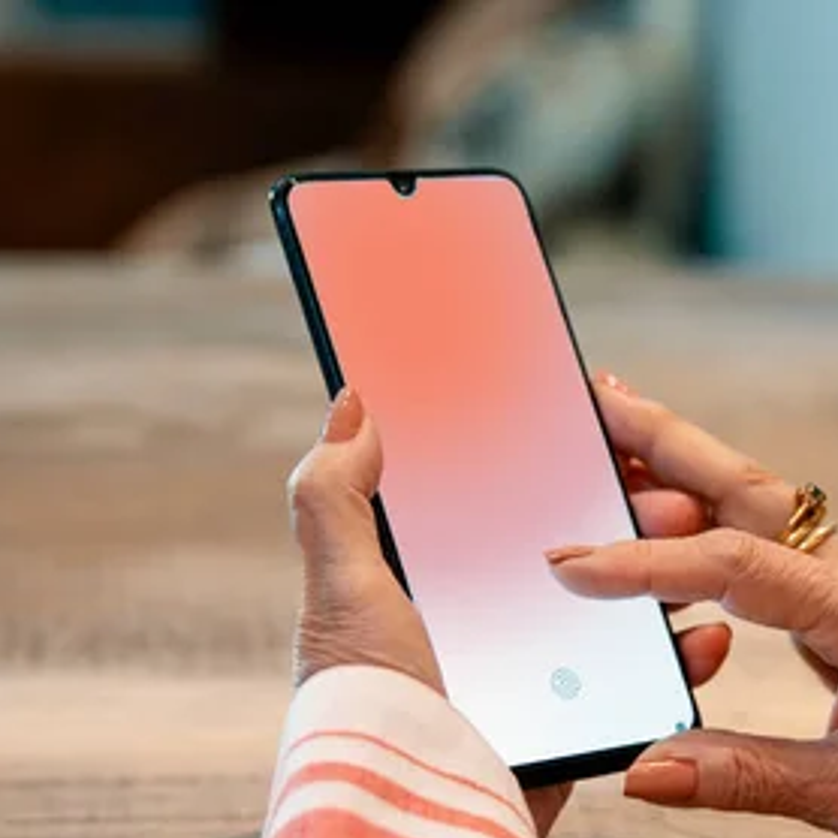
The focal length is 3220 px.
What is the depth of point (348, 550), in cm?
71.4
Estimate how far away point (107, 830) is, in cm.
80.2
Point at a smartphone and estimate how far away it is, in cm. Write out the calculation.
Position in the image: (483, 459)
Edge pixels: (375, 176), (604, 773)
Span in pixels = √((604 - 375)² + (773 - 176)²) = 639 px
Actual span ≈ 15.4 cm
Distance from the camera = focal length · actual span / span in pixels = 3220 · 15.4 / 639 = 77.6 cm
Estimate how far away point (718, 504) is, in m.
0.80
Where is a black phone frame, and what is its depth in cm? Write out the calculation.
Position in the image: (336, 384)
Edge pixels: (348, 173), (619, 770)
Span in pixels = √((619 - 348)² + (770 - 173)²) = 656 px
Actual span ≈ 15.3 cm
Distance from the camera = focal length · actual span / span in pixels = 3220 · 15.3 / 656 = 75.1 cm
